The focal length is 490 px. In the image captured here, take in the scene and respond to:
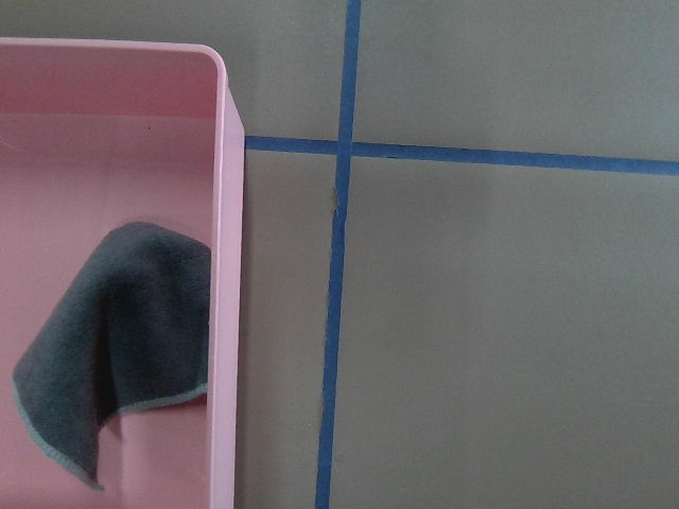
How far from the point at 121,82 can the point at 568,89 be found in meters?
0.311

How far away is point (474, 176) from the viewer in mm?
363

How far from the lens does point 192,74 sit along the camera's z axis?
287 mm

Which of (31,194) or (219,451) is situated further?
(31,194)

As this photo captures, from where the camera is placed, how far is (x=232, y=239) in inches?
12.41

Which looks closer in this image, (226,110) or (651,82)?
(226,110)

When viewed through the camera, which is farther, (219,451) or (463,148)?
(463,148)

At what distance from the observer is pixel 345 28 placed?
14.27 inches

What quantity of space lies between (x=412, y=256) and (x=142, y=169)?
8.15 inches

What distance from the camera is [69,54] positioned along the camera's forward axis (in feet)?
0.882

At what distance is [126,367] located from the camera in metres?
0.338

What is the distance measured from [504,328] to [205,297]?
0.217m

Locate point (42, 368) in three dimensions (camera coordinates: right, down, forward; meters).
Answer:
(-0.184, 0.071, 0.302)

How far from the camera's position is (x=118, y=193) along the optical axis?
1.172ft

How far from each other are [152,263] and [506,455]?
0.289 m

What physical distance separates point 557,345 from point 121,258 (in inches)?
12.34

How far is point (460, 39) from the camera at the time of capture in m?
0.363

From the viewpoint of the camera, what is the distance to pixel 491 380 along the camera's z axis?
1.187 ft

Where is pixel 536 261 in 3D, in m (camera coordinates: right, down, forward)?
(0.145, 0.006, 0.363)

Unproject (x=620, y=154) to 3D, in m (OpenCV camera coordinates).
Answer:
(0.208, -0.073, 0.364)

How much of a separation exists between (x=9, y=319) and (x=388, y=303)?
0.911 feet
